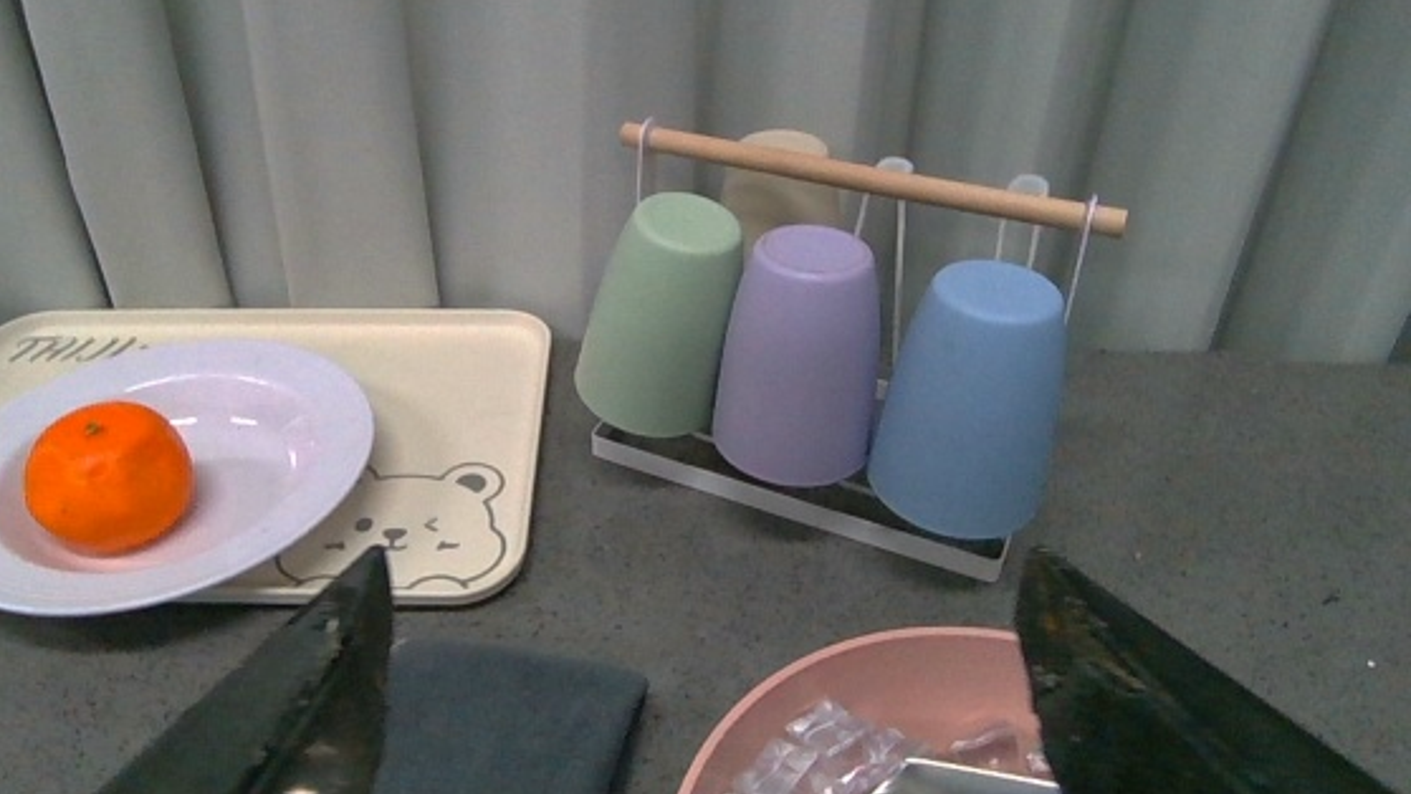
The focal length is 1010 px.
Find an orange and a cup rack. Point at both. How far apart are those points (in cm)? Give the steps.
Orange: pixel (109, 466), depth ≈ 47.9 cm
Cup rack: pixel (845, 509), depth ≈ 51.4 cm
Offset in the image plane ≈ 36.1 cm
Depth offset = 51.4 - 47.9 = 3.5 cm
Total distance = √(offset in the image plane² + depth offset²) = √(36.1² + 3.5²) = 36.3 cm
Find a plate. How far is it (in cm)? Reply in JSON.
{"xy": [274, 421], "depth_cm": 59.2}
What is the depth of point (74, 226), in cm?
67.4
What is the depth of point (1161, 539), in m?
0.519
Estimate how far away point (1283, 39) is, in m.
0.574
